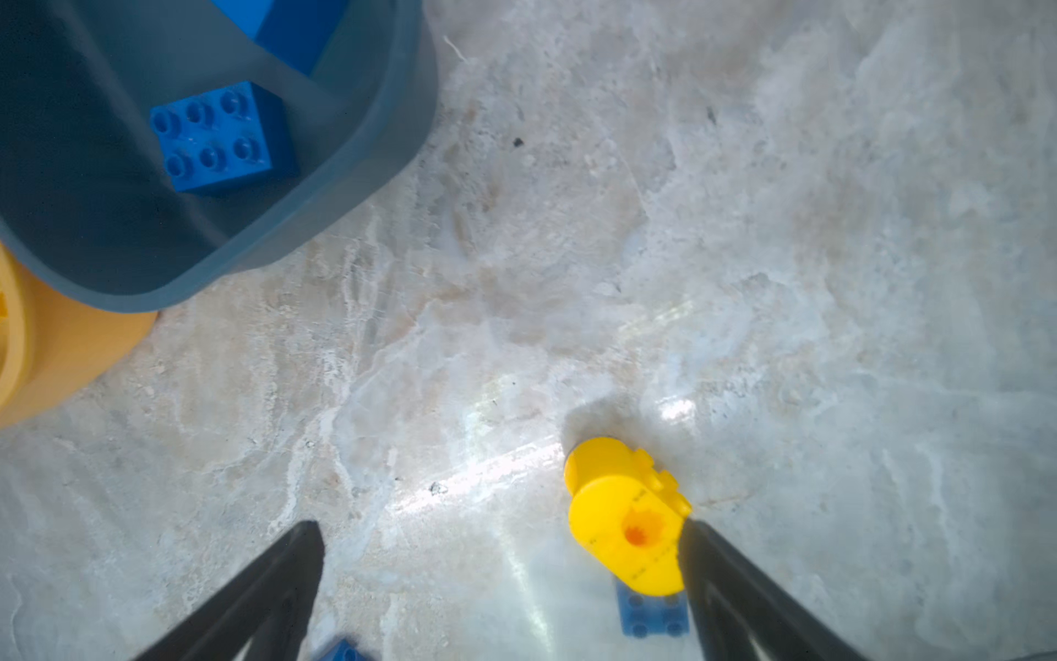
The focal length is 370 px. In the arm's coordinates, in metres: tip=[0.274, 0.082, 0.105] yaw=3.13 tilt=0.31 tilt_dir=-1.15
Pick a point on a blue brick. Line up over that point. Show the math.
Blue brick: pixel (647, 613)
Going straight down, the gripper lands at: (523, 402)
Offset right in the picture ≈ 0.062 m
Offset up in the picture ≈ -0.092 m
Picture right, in the arm's axes = (cos(yaw), sin(yaw)) = (cos(3.13), sin(3.13)) = (-1.000, 0.012)
Picture up, in the arm's axes = (-sin(yaw), cos(yaw)) = (-0.012, -1.000)
Move = offset right * picture right + offset up * picture up = 0.062 * (-1.000, 0.012) + (-0.092) * (-0.012, -1.000) = (-0.061, 0.093) m
Goal = tip + move = (0.274, 0.082) + (-0.061, 0.093) = (0.213, 0.175) m
Length of the move = sqrt((-0.061)^2 + 0.093^2) = 0.111 m
Lined up already (within 0.02 m)? 0.111 >= 0.02, so no
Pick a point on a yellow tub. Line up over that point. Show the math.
Yellow tub: pixel (64, 340)
Going straight down, the gripper lands at: (523, 402)
Offset right in the picture ≈ -0.176 m
Offset up in the picture ≈ 0.038 m
Picture right, in the arm's axes = (cos(yaw), sin(yaw)) = (cos(3.13), sin(3.13)) = (-1.000, 0.012)
Picture up, in the arm's axes = (-sin(yaw), cos(yaw)) = (-0.012, -1.000)
Move = offset right * picture right + offset up * picture up = -0.176 * (-1.000, 0.012) + 0.038 * (-0.012, -1.000) = (0.176, -0.040) m
Goal = tip + move = (0.274, 0.082) + (0.176, -0.040) = (0.450, 0.042) m
Length of the move = sqrt(0.176^2 + (-0.040)^2) = 0.180 m
Lined up already (within 0.02 m)? 0.180 >= 0.02, so no
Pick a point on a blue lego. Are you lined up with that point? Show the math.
Blue lego: pixel (222, 131)
Going straight down, the gripper lands at: (523, 402)
Offset right in the picture ≈ -0.122 m
Offset up in the picture ≈ 0.115 m
Picture right, in the arm's axes = (cos(yaw), sin(yaw)) = (cos(3.13), sin(3.13)) = (-1.000, 0.012)
Picture up, in the arm's axes = (-sin(yaw), cos(yaw)) = (-0.012, -1.000)
Move = offset right * picture right + offset up * picture up = -0.122 * (-1.000, 0.012) + 0.115 * (-0.012, -1.000) = (0.121, -0.116) m
Goal = tip + move = (0.274, 0.082) + (0.121, -0.116) = (0.395, -0.034) m
Length of the move = sqrt(0.121^2 + (-0.116)^2) = 0.168 m
Lined up (within 0.02 m)? 0.168 >= 0.02, so no
